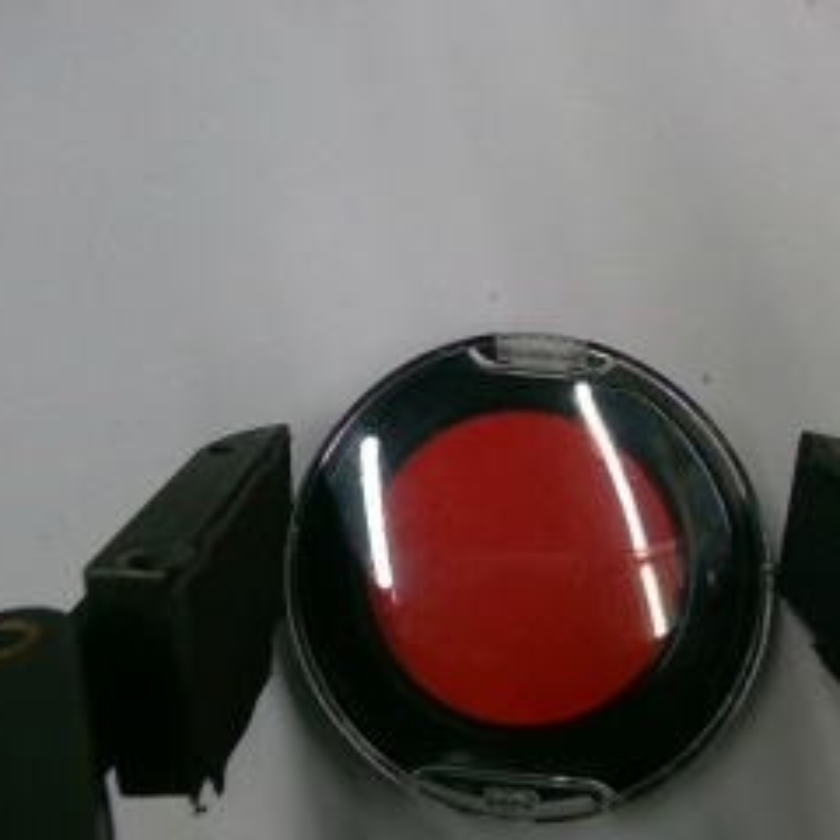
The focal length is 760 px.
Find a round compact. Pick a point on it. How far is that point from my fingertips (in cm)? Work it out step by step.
Where the fingertips would meet: pixel (523, 478), depth ≈ 11.2 cm
Round compact: pixel (530, 568), depth ≈ 9.7 cm
Forward = object depth - fingertip depth = 9.7 - 11.2 = -1.5 cm
Right of the fingertips ≈ 0.0 cm
Down from the fingertips ≈ 1.0 cm
Straight-line distance = sqrt(forward^2 + right^2 + down^2) = sqrt((-1.5)^2 + 0.0^2 + 1.0^2) = 1.8 cm
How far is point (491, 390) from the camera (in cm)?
10.3
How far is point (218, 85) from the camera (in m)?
0.127
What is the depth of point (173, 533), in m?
0.067
